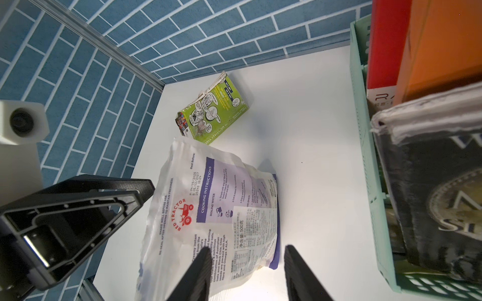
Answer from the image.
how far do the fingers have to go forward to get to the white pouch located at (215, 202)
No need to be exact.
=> About 8 centimetres
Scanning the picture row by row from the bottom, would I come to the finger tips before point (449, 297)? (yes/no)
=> No
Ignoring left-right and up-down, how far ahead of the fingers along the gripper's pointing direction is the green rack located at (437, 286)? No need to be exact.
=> About 3 centimetres
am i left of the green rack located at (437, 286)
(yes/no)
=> Yes
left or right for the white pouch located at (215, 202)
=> Left
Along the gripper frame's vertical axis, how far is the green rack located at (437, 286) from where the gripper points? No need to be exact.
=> Down 9 centimetres
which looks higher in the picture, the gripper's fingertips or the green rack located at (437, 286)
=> The gripper's fingertips
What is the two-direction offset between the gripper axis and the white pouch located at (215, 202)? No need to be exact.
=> Left 3 centimetres and down 3 centimetres
